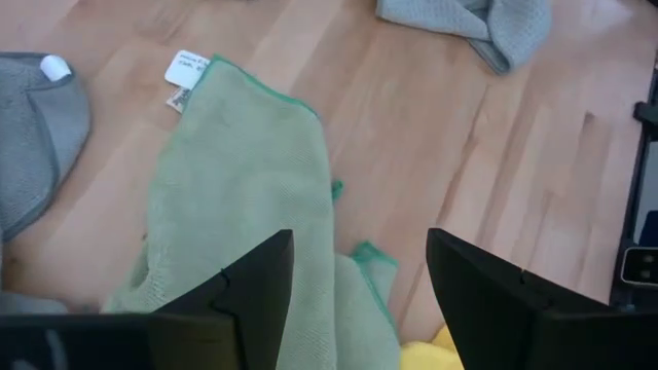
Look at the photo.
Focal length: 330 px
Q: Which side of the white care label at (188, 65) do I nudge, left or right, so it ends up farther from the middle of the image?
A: right
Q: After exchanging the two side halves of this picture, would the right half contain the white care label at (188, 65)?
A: yes
